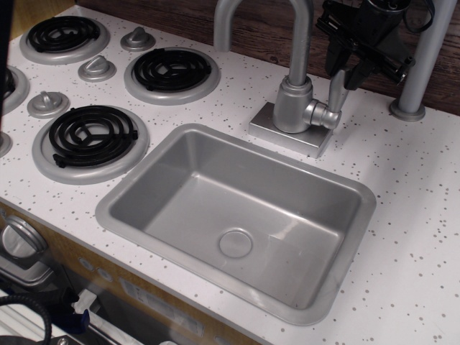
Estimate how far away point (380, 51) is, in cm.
40.0
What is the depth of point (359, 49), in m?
0.423
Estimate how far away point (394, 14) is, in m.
0.362
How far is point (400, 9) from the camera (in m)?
0.361
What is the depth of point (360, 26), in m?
0.396
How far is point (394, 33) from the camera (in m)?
0.410
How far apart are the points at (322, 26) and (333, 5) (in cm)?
2.3
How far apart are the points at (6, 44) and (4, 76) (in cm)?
1.0
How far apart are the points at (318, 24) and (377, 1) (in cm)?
8.4
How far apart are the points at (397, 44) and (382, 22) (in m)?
0.038
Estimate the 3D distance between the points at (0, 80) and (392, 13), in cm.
32.2
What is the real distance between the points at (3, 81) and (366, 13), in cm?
32.9
